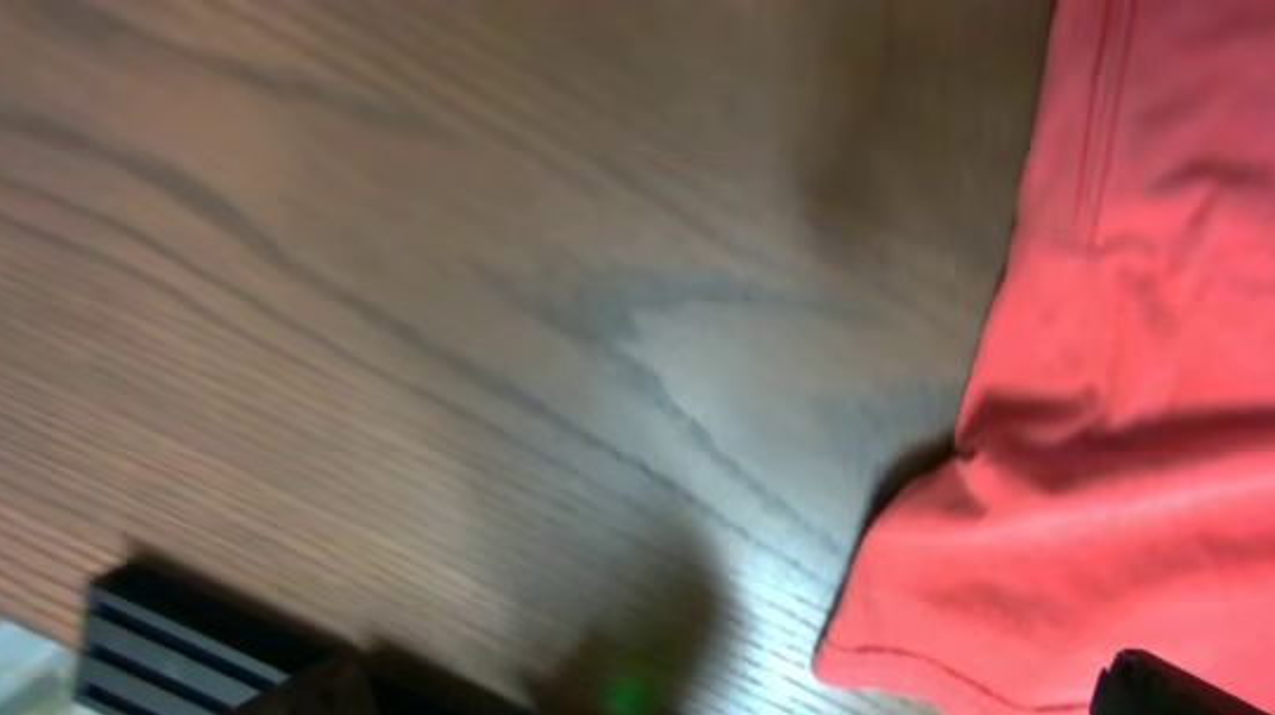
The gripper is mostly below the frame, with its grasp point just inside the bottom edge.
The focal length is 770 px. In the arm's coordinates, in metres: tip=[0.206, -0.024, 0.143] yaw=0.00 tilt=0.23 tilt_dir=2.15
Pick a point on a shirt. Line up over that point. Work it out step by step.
Shirt: at (1250, 306)
Where the gripper would land: (794, 408)
Gap right in the picture ≈ 0.125 m
Gap up in the picture ≈ 0.036 m
Picture right, in the arm's axes = (cos(yaw), sin(yaw)) = (cos(0.00), sin(0.00)) = (1.000, 0.000)
Picture up, in the arm's axes = (-sin(yaw), cos(yaw)) = (0.000, 1.000)
Move = gap right · picture right + gap up · picture up = 0.125 · (1.000, 0.000) + 0.036 · (0.000, 1.000) = (0.125, 0.036) m
Goal = tip + move = (0.206, -0.024) + (0.125, 0.036) = (0.331, 0.012) m
Distance to move = √(0.125² + 0.036²) = 0.130 m
Lined up to begin with (within 0.02 m)? 0.130 ≥ 0.02, so no
